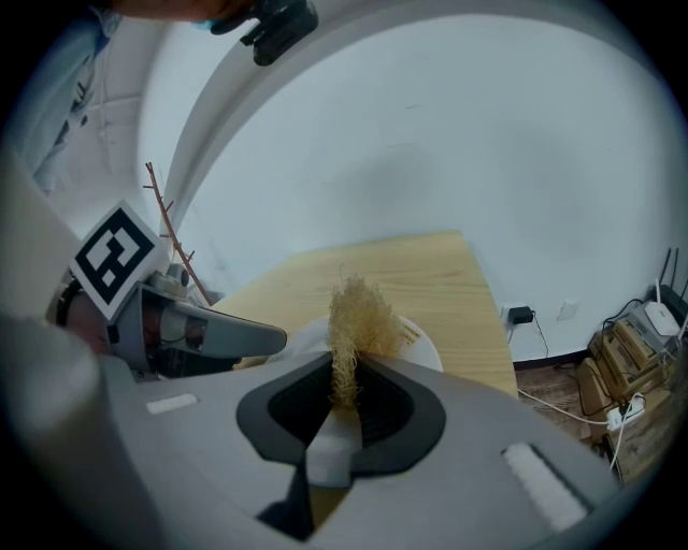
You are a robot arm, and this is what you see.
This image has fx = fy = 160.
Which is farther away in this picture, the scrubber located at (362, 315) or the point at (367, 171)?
Farther: the point at (367, 171)

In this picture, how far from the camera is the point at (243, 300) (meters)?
Approximately 0.357 meters.

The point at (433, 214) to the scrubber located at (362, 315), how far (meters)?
It's about 0.377 meters.

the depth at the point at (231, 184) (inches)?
The depth is 24.6 inches.

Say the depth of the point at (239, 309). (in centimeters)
31.2 centimeters, roughly.

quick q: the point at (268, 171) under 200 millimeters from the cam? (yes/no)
No.

